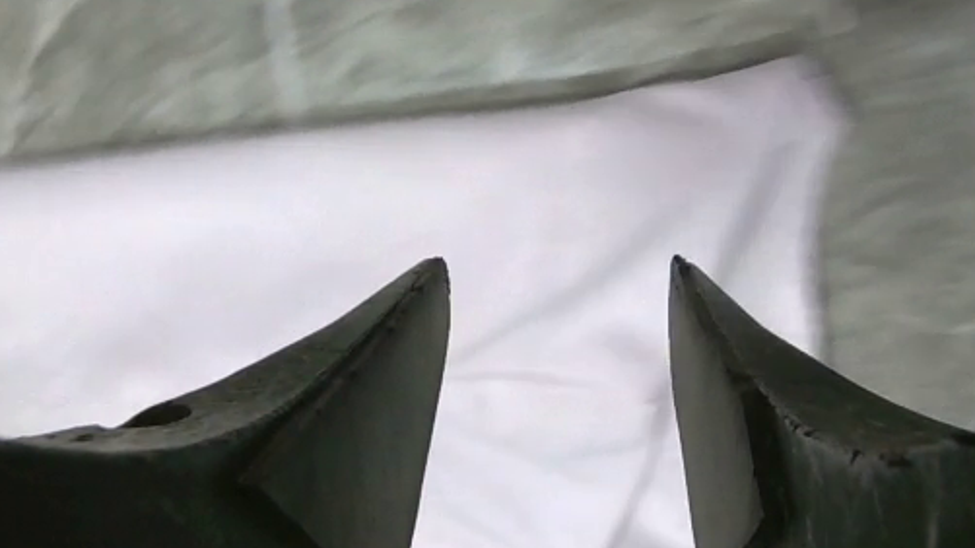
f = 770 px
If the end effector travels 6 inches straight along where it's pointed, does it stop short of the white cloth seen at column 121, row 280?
no
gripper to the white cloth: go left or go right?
left
